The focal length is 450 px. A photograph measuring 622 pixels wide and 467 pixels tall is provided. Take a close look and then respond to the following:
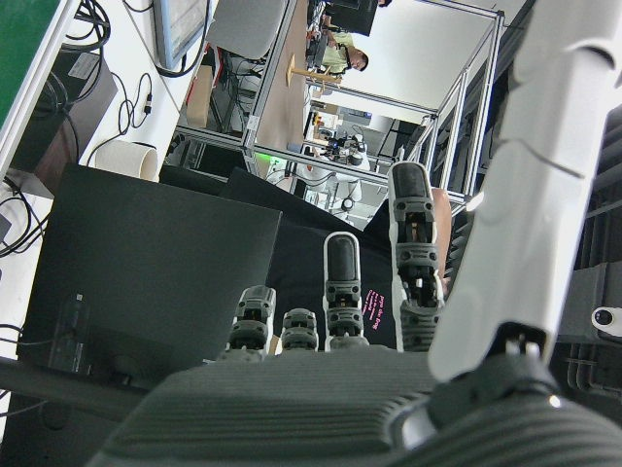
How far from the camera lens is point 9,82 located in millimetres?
253

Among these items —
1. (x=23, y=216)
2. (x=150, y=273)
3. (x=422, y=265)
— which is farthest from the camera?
(x=23, y=216)

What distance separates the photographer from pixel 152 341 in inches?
24.33

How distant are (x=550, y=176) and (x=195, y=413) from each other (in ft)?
0.25

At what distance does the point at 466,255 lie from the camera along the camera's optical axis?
8.8 centimetres

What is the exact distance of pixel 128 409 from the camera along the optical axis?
549 mm

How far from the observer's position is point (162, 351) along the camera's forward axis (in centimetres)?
61.8

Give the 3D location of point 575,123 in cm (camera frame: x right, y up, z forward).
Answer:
(4.7, 2.0, 8.0)

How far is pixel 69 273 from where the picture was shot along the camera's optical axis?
62.0 cm

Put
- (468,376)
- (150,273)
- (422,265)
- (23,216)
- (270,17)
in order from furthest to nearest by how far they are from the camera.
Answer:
(270,17) → (23,216) → (150,273) → (422,265) → (468,376)

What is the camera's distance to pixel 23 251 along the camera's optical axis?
716 millimetres

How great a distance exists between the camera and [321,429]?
0.240ft

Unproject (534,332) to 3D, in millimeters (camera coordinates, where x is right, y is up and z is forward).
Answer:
(38, -16, 77)

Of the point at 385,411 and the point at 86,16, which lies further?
the point at 86,16

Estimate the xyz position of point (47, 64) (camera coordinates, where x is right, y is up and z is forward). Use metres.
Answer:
(-0.166, 0.108, 0.282)

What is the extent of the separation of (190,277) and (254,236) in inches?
4.10

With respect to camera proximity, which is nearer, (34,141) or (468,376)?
(468,376)

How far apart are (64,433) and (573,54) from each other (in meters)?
0.75

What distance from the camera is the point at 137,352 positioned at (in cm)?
61.8

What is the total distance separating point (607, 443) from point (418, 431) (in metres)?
0.03

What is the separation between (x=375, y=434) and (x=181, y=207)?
58.2 centimetres

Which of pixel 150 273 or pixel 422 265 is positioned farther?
pixel 150 273

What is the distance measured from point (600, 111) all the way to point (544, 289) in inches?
1.35
